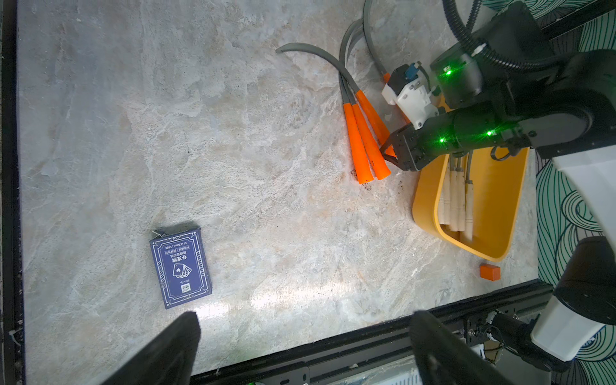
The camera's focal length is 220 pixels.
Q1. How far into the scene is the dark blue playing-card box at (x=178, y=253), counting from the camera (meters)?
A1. 0.296 m

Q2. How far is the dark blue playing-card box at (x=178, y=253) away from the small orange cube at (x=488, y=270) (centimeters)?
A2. 68.2 cm

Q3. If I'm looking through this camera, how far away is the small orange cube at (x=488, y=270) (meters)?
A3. 0.535 m

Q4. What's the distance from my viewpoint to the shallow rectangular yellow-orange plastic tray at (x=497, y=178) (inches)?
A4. 21.1 in

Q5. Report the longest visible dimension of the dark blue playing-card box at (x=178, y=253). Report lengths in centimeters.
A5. 8.9 cm

